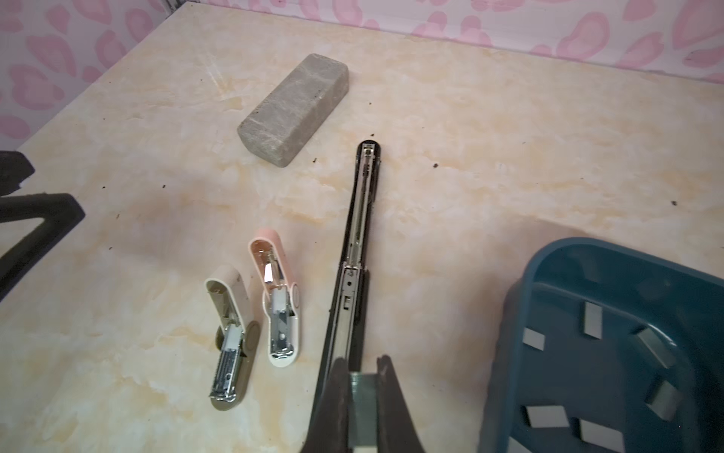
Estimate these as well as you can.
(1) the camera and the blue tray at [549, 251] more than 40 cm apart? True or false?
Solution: false
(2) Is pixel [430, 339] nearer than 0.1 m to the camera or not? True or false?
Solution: false
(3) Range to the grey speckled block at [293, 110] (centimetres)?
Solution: Maybe 31.0 cm.
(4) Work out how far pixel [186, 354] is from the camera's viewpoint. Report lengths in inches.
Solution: Maybe 9.2 in.
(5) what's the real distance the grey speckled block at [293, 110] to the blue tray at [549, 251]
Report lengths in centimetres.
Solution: About 29.4 cm apart.
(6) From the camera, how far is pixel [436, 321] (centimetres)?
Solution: Looks like 23.0 cm.
